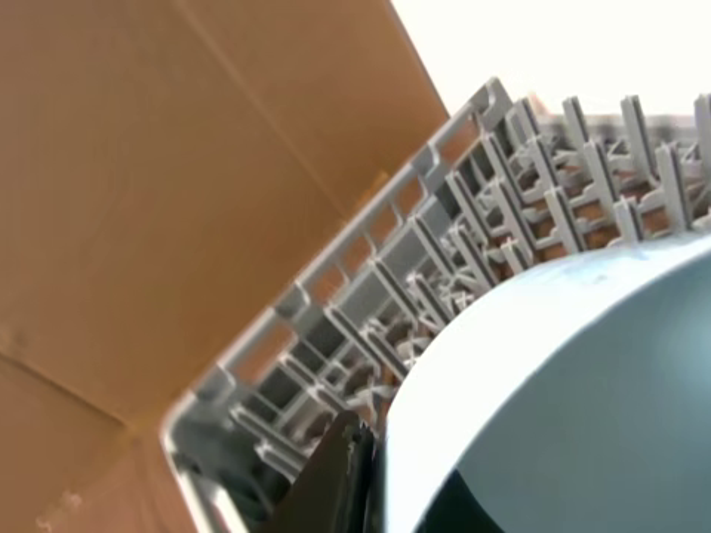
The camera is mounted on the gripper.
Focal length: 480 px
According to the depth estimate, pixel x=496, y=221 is 47.3 centimetres from the camera.
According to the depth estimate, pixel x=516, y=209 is 39.2 centimetres from the camera.
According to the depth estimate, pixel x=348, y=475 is 7.0 centimetres from the camera.
